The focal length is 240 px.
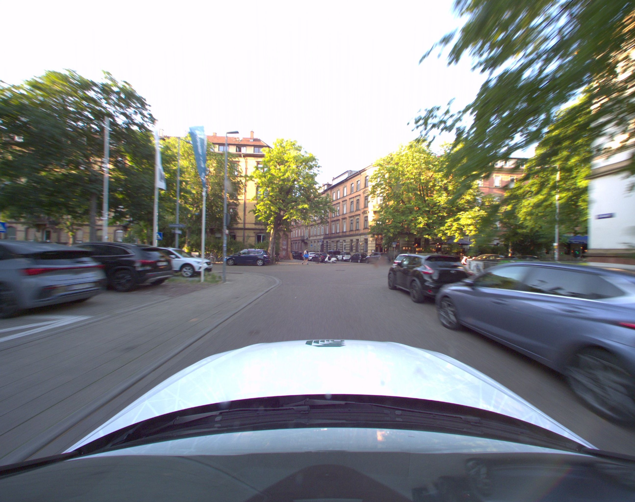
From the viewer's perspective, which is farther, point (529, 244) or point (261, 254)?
point (529, 244)

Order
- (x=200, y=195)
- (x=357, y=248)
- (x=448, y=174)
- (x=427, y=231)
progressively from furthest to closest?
(x=357, y=248), (x=427, y=231), (x=200, y=195), (x=448, y=174)

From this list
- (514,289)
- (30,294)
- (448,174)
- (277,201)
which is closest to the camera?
(514,289)

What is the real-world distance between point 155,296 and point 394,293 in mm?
7974

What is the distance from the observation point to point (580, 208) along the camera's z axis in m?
5.15

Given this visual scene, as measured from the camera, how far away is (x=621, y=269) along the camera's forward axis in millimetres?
2463

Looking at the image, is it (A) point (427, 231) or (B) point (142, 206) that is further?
(A) point (427, 231)

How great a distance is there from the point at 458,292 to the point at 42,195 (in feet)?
53.1

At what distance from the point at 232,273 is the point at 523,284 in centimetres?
1483

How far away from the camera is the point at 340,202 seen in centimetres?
4829

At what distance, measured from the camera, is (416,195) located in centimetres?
2700

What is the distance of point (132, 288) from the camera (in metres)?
7.77

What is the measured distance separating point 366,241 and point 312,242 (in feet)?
78.0

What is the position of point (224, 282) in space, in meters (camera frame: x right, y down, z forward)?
(-4.38, 1.46, 10.69)

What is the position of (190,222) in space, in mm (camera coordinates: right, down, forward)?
(-15552, -3204, 28197)

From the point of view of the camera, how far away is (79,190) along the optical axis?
13417mm

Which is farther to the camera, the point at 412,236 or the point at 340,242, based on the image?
the point at 340,242

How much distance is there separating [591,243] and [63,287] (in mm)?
18833

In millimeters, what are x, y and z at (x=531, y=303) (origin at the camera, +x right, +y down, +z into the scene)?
(2658, 678, 3011)

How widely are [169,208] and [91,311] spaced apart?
1205 cm

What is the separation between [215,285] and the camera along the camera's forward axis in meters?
9.86

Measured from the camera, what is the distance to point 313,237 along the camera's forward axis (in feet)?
199

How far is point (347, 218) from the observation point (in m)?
45.6
